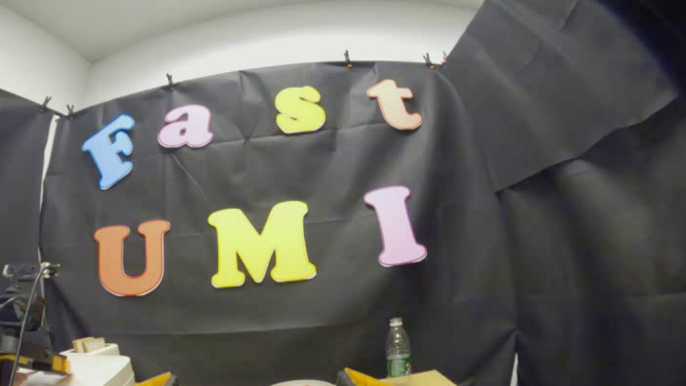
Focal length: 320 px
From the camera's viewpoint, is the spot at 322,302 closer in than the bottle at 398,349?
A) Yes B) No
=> B
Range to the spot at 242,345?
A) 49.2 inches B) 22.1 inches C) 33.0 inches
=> C
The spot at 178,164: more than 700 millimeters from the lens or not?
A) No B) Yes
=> B
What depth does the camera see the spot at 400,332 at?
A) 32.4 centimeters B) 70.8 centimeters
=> B
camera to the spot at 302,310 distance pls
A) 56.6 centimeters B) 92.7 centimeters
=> B
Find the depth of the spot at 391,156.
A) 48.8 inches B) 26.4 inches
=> A
